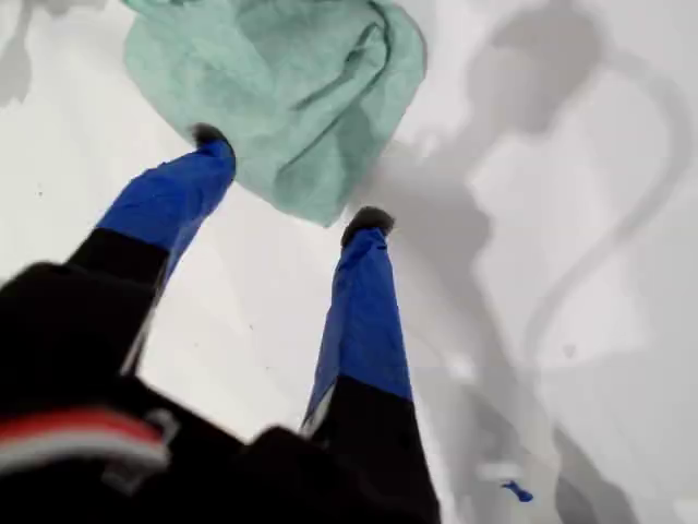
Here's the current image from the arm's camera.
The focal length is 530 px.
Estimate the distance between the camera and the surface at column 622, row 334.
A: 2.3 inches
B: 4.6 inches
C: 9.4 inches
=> C: 9.4 inches
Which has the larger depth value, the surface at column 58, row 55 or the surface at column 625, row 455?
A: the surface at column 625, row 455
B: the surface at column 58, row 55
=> B: the surface at column 58, row 55
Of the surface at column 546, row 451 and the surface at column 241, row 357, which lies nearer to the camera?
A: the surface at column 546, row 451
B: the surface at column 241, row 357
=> A: the surface at column 546, row 451
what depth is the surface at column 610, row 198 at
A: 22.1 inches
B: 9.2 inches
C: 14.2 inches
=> B: 9.2 inches
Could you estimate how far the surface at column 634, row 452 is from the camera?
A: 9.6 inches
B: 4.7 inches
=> A: 9.6 inches
